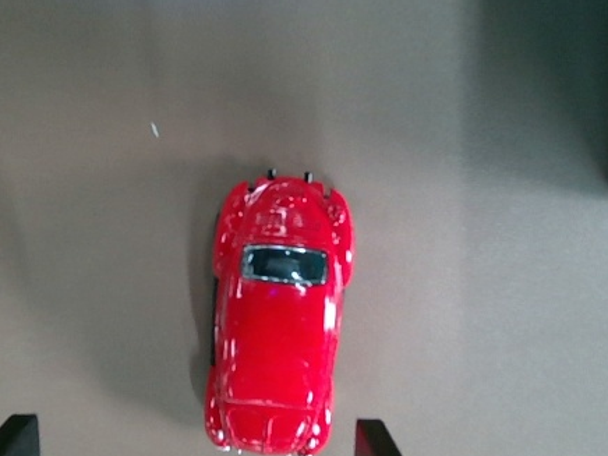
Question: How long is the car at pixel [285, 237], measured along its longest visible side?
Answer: 0.098m, roughly.

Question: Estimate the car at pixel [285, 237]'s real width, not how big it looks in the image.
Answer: roughly 0.040m

